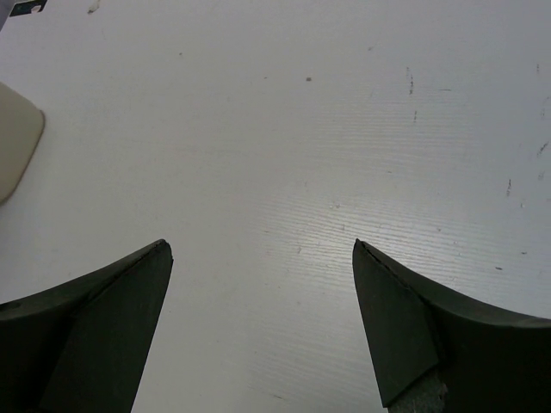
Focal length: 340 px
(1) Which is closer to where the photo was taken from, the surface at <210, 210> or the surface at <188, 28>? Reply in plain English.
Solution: The surface at <210, 210>.
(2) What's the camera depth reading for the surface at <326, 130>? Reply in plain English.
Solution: Approximately 353 millimetres.
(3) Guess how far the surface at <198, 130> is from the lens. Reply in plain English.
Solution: It's about 417 millimetres away.
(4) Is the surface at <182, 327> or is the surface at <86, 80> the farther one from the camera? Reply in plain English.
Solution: It's the surface at <86, 80>.
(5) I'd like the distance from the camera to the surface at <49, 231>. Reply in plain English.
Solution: 457 millimetres or so.
